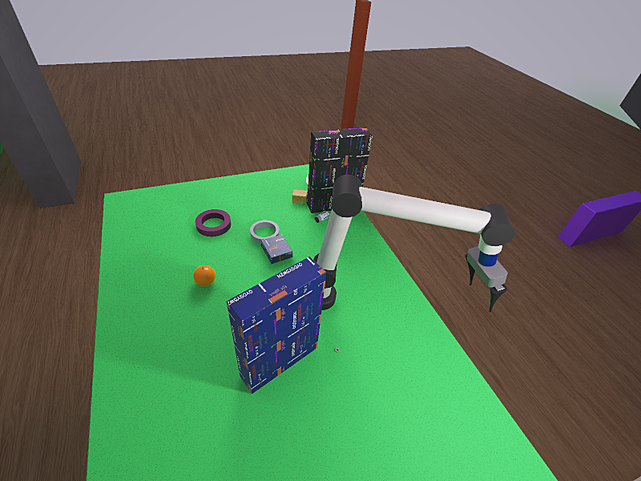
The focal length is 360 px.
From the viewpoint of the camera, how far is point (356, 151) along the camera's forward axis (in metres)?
1.190

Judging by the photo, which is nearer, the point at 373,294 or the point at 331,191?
the point at 373,294

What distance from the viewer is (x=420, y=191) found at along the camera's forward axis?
2.847m

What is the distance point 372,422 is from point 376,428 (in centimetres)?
1.5

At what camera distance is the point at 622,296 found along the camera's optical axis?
2.195 m

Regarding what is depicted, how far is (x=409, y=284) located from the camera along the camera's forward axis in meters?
1.104

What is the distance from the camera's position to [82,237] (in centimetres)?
222.6

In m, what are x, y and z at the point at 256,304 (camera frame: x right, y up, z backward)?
(-0.116, -0.116, -0.652)

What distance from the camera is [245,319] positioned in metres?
0.628

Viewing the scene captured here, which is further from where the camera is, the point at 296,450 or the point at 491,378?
the point at 491,378

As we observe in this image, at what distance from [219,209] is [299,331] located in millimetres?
636

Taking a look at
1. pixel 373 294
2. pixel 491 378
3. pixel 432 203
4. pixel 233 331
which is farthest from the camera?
pixel 491 378

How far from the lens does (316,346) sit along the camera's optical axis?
0.918 m

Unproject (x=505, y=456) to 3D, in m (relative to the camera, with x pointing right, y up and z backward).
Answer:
(0.399, -0.465, -0.771)

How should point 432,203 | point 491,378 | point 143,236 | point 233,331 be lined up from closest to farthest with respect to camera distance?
point 233,331 < point 432,203 < point 143,236 < point 491,378

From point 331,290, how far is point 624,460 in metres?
1.565

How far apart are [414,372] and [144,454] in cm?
62.4

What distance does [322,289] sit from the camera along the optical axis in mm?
751

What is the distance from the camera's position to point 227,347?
908 millimetres

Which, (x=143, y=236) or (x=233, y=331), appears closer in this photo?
(x=233, y=331)

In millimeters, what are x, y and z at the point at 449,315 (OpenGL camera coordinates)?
(721, -418, -1997)

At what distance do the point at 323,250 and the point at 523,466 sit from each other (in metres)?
0.633

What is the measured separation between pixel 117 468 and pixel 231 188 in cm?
94.7
